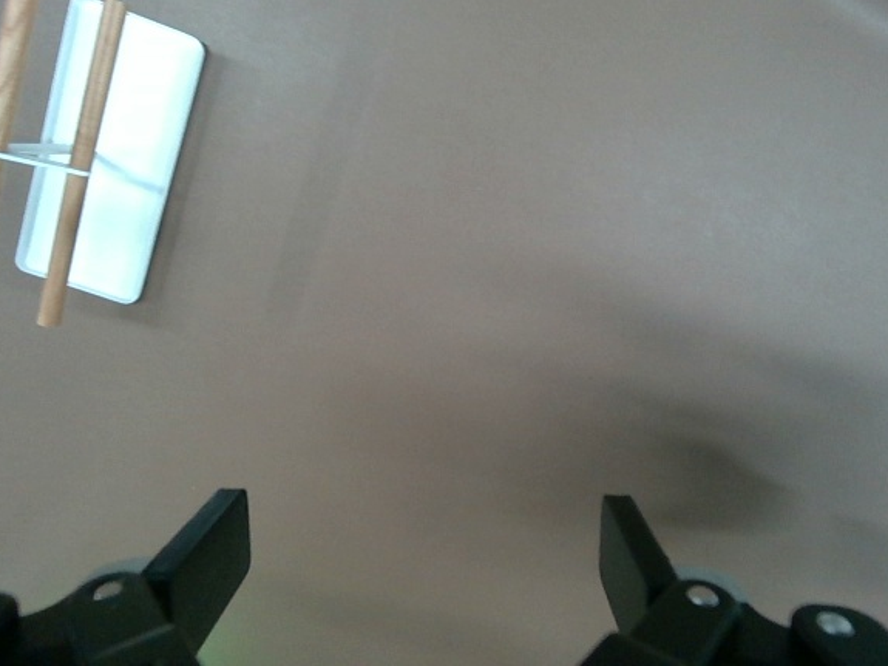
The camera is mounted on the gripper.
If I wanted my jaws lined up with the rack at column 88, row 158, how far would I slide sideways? Left 25.5 cm
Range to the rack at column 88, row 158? 41.9 cm
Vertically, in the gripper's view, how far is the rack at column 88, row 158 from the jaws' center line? Up 14.0 cm
